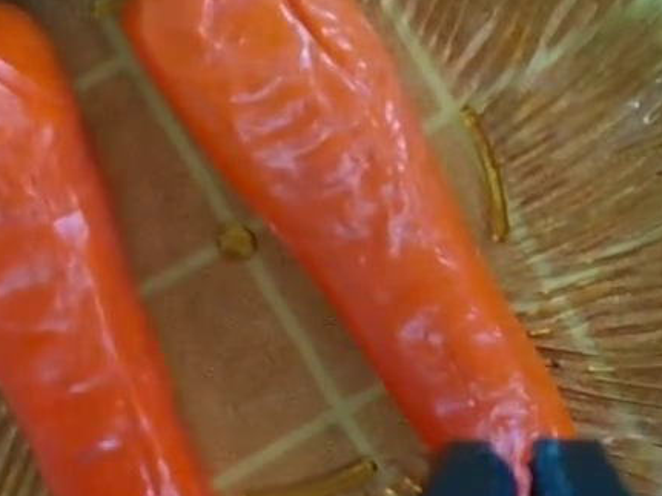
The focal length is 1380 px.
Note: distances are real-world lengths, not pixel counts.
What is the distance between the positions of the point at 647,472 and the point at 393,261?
0.239 feet

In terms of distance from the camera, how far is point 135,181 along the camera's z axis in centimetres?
27.5

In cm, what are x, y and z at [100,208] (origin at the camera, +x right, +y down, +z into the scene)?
(-4.0, -0.7, 24.9)

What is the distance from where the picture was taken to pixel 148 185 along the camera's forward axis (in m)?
0.28

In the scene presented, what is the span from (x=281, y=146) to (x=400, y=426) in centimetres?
7.0

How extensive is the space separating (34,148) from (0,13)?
3.1cm

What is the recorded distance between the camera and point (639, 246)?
270 mm

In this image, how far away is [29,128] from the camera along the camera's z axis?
0.774ft

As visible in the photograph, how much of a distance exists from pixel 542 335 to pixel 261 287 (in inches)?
2.22

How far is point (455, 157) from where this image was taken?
0.897 ft

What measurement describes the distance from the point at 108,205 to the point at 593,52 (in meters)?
0.10

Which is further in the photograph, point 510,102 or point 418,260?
point 510,102

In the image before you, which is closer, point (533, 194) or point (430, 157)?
point (430, 157)

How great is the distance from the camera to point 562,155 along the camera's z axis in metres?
0.27

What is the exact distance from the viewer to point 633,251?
0.27 meters

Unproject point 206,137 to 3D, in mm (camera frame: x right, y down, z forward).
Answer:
(-21, -19, 239)

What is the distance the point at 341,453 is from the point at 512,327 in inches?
1.89

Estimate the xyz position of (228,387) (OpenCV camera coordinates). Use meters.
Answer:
(-0.020, 0.027, 0.278)

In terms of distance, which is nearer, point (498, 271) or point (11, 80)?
point (11, 80)

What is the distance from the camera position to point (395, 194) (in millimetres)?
238

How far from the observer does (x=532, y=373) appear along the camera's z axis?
0.25 metres
